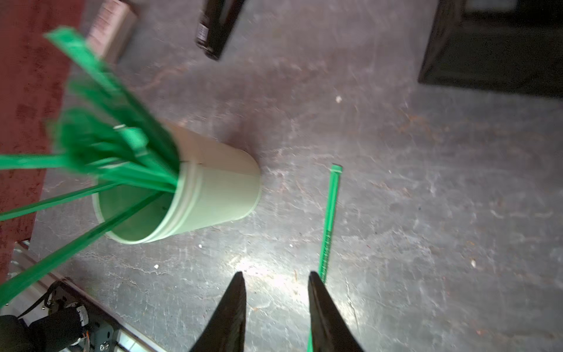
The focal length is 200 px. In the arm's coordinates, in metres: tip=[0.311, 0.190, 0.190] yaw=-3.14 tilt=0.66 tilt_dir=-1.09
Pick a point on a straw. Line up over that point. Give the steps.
Straw: pixel (330, 219)
Spot straight below the gripper: (324, 229)
Error right in the picture ~ 0.007 m
Error up in the picture ~ 0.011 m
Picture right, in the arm's axes = (cos(yaw), sin(yaw)) = (cos(-3.14), sin(-3.14)) = (-1.000, -0.002)
Picture up, in the arm's axes = (-sin(yaw), cos(yaw)) = (0.002, -1.000)
Move = error right * picture right + error up * picture up = 0.007 * (-1.000, -0.002) + 0.011 * (0.002, -1.000) = (-0.007, -0.011) m
New position = tip + move = (0.311, 0.190) + (-0.007, -0.011) = (0.304, 0.179) m
Distance to move = sqrt((-0.007)**2 + (-0.011)**2) = 0.013 m
Lined up before the move (within 0.02 m)? 0.013 < 0.02, so yes
